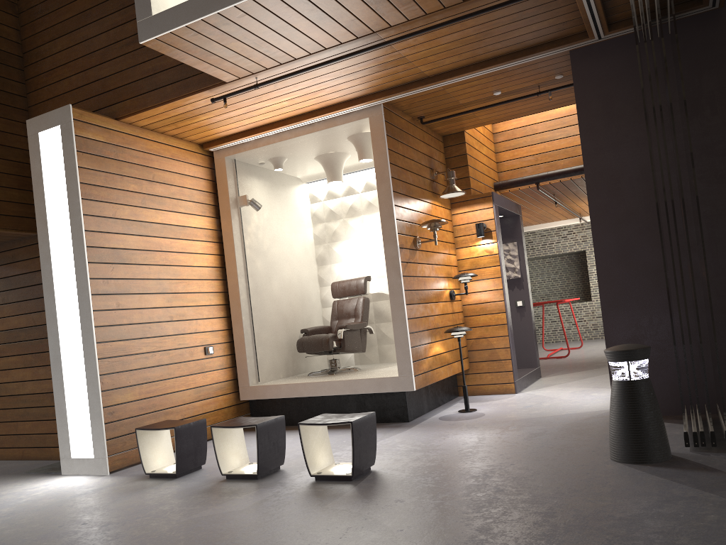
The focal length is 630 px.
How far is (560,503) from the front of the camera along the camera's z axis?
316 centimetres

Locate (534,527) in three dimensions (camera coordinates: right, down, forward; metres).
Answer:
(0.78, 1.02, 2.86)

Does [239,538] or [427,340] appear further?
[427,340]

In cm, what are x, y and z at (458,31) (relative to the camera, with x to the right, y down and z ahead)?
(71, -201, 465)

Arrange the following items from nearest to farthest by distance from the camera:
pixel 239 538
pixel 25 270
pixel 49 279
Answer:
pixel 239 538 → pixel 49 279 → pixel 25 270

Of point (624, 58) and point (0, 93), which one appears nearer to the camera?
point (624, 58)

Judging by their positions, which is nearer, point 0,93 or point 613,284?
point 613,284

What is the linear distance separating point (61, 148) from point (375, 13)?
114 inches

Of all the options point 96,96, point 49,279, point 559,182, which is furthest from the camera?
point 559,182

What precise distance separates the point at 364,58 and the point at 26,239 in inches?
151

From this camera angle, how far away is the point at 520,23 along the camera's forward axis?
15.1 ft

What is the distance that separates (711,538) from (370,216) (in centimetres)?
581

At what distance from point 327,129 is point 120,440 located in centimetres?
343

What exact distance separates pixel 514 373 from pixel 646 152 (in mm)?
2959

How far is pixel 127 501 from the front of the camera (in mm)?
4205

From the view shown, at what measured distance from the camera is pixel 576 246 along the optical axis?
14248 mm

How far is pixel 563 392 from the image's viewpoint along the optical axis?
685 cm

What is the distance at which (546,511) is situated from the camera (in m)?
3.06

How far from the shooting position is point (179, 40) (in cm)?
428

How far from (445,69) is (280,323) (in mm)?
3382

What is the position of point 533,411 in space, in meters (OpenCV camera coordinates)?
(1.59, 1.00, 5.87)

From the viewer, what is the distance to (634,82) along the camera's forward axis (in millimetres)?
5025

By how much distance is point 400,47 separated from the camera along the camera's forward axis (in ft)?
15.7
